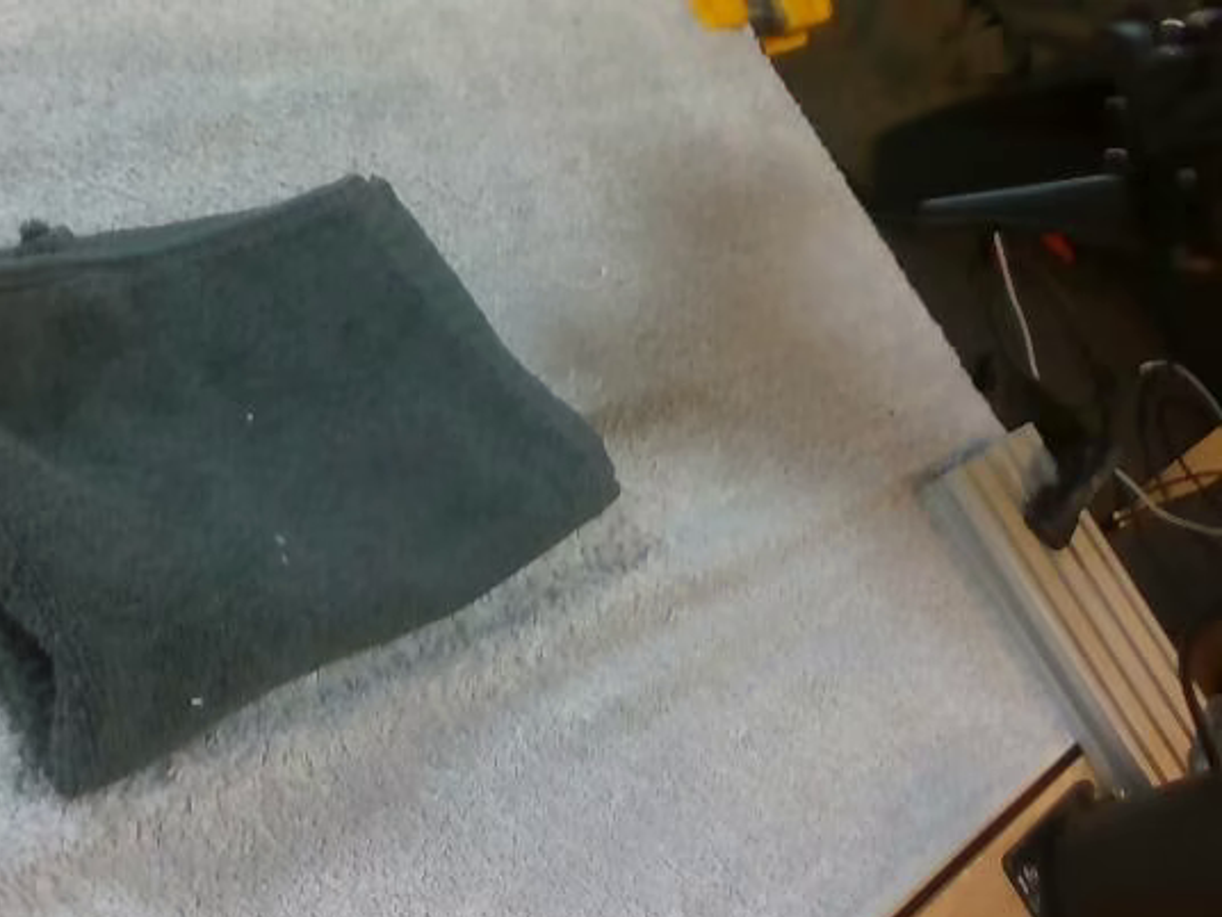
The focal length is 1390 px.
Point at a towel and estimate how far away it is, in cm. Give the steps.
Position in the image: (201, 457)
Opposite edges: (131, 231), (341, 654)
Size in pixels = sqrt((341 - 131)**2 + (654 - 231)**2) = 472 px
True size ~ 13.3 cm
Depth = focal length * true size / size in pixels = 1390 * 13.3 / 472 = 39.2 cm
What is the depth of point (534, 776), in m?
0.412
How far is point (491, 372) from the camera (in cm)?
45.5
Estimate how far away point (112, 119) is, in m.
0.412
